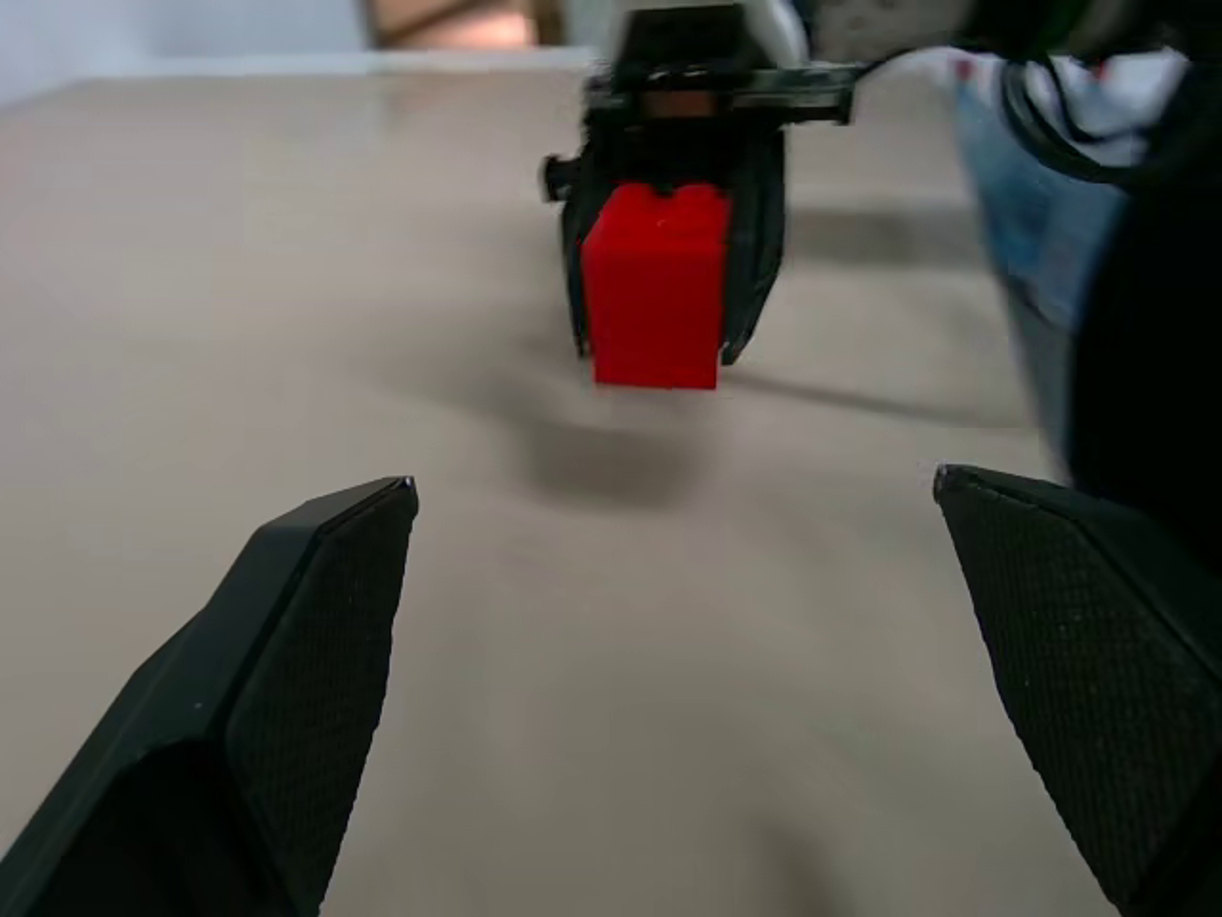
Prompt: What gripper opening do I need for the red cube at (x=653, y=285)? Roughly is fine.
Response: 0.03 m

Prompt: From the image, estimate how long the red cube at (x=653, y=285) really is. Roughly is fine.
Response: 0.05 m

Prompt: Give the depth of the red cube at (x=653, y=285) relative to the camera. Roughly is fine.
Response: 0.18 m

